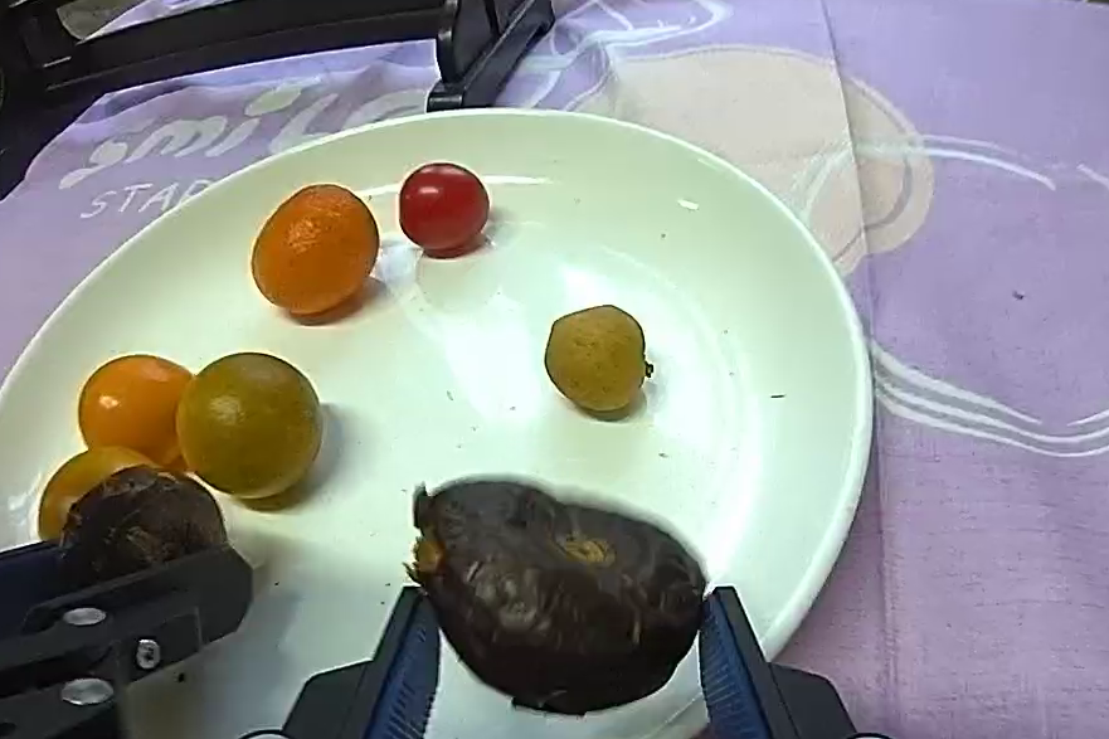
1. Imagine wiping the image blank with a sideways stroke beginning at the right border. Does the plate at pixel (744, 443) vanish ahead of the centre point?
yes
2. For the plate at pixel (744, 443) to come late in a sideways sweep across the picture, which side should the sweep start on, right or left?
left
